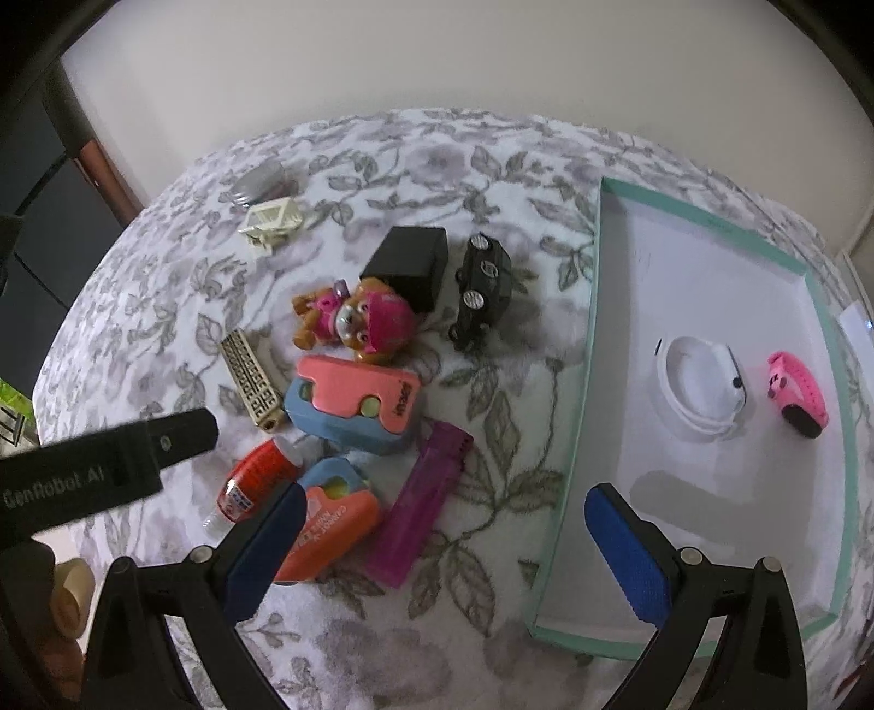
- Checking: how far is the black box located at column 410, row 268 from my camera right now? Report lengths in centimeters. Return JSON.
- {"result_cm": 17.5}
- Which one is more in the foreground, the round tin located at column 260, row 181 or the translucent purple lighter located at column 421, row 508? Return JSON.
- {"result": "translucent purple lighter"}
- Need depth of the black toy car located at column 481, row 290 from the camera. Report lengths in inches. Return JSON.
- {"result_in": 6.4}
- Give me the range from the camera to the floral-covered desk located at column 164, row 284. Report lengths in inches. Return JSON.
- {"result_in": 10.4}
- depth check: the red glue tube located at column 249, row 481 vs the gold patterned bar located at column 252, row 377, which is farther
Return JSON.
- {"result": "gold patterned bar"}
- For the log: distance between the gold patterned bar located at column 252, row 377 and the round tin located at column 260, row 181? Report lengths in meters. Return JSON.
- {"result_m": 0.247}
